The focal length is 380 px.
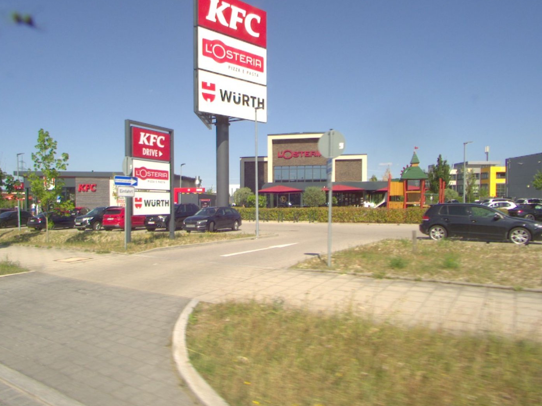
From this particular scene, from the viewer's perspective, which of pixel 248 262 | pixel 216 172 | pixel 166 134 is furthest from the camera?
pixel 216 172

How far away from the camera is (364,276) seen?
757cm

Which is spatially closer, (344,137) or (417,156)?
(344,137)

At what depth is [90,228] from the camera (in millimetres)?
25794

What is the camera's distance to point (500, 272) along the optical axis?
800cm

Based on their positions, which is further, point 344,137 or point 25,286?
point 344,137

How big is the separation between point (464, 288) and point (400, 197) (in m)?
29.8

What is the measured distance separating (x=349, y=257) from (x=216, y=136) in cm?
2820

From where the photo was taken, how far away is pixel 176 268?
8.76m

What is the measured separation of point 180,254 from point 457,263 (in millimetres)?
7156

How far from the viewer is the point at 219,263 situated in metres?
9.30

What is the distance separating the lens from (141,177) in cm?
1412

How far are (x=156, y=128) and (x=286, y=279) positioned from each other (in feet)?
31.8

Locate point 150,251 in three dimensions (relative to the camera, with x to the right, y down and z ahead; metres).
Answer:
(-3.76, 1.45, 11.56)

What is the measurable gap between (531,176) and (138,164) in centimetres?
5121

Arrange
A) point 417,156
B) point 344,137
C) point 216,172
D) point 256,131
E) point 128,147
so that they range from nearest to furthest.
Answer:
point 344,137
point 128,147
point 256,131
point 417,156
point 216,172

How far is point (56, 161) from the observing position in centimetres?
2049

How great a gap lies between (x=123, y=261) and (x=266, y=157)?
3824 cm

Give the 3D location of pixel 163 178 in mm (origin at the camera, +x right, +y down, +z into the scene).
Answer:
(-4359, -941, 15187)

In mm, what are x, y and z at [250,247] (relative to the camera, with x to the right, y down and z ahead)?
(-721, 1487, 13124)

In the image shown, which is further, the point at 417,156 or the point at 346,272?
the point at 417,156

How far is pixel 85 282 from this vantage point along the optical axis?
7278mm

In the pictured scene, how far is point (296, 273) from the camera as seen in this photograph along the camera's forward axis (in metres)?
7.96
